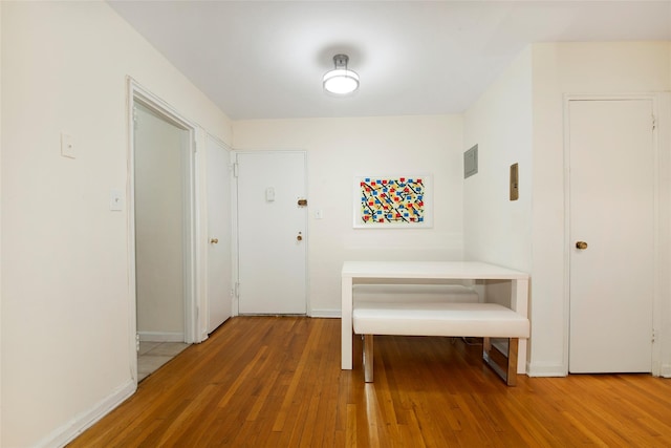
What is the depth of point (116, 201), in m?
1.628
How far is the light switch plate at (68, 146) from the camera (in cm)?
134.8
